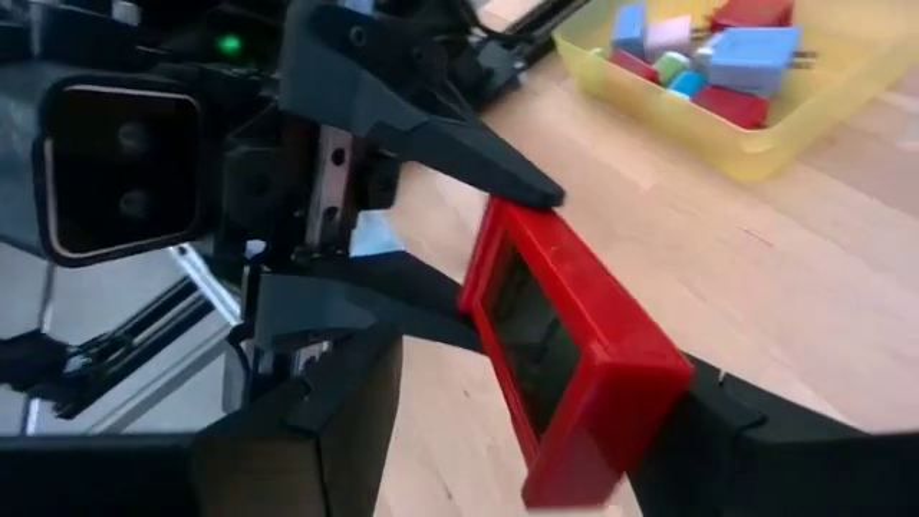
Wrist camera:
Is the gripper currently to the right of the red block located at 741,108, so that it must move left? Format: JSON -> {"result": false}
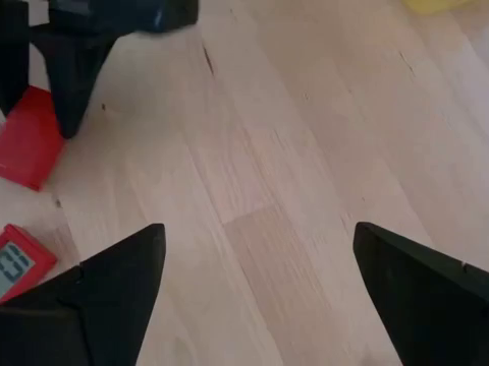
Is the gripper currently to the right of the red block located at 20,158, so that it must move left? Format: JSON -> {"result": true}
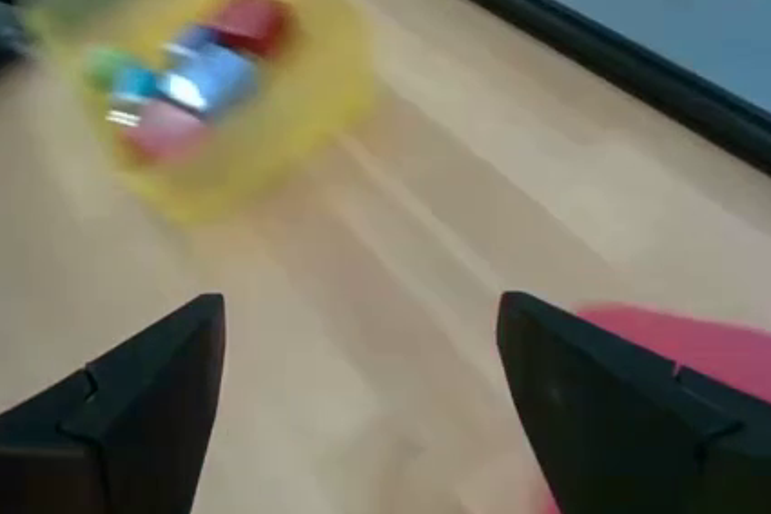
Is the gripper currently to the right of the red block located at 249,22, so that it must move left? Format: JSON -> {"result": true}
